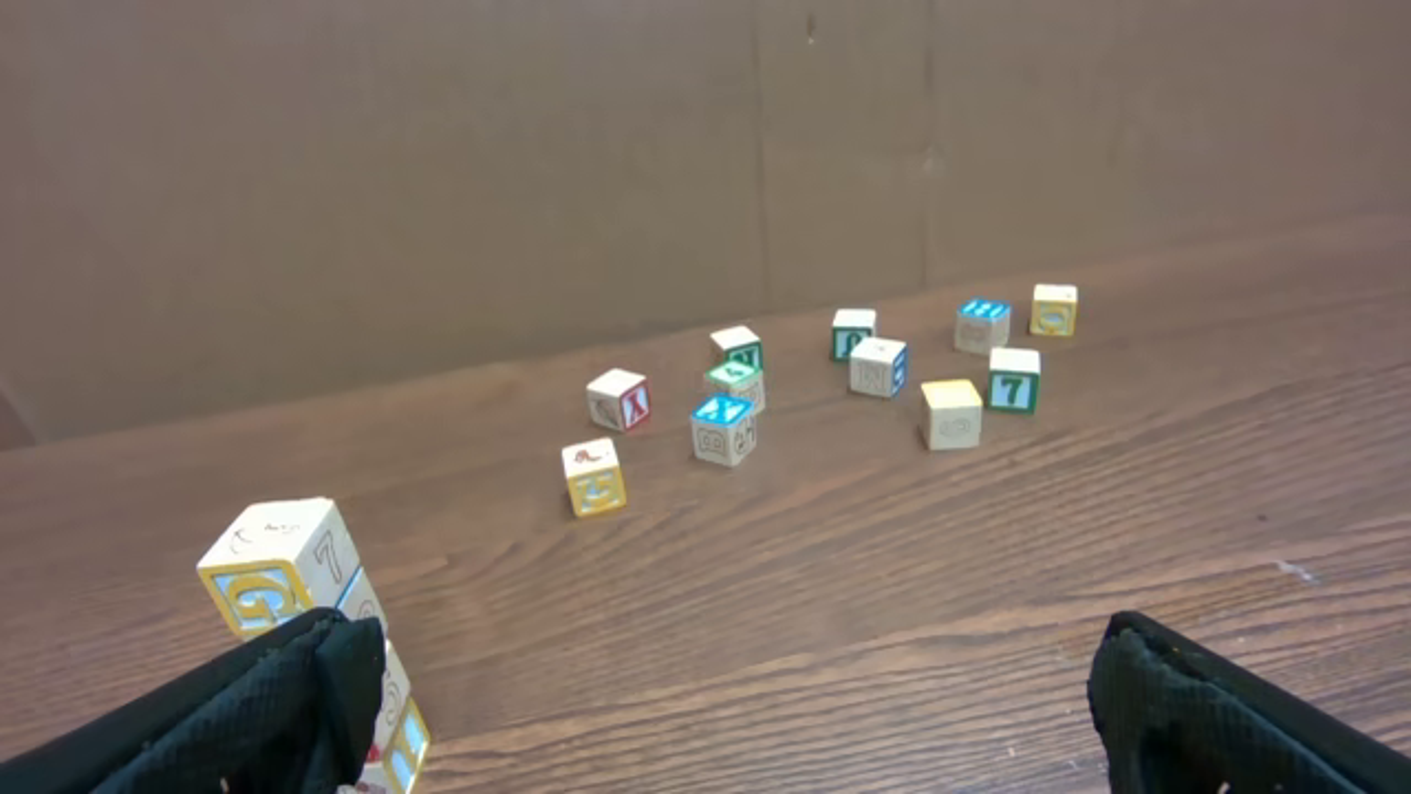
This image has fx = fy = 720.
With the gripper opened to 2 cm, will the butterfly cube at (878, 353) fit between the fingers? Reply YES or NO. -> NO.
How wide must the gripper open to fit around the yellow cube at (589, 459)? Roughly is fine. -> 3 cm.
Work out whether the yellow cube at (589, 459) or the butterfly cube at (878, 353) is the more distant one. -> The butterfly cube.
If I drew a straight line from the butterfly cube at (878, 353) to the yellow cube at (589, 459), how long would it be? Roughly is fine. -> 21 cm.
